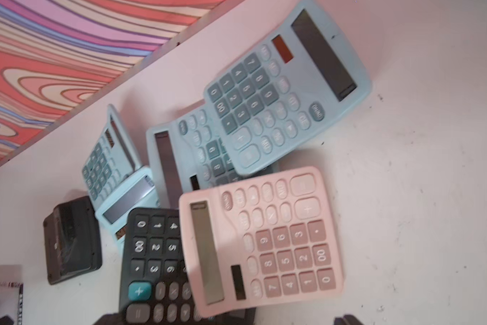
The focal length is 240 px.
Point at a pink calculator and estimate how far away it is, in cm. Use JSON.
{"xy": [259, 241], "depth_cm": 24.0}
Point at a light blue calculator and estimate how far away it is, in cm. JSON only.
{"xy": [295, 83], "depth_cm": 24.6}
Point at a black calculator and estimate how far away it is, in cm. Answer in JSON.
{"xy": [156, 299], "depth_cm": 25.6}
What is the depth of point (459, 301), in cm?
19.7
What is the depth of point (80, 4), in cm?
32.3
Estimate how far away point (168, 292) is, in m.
0.258
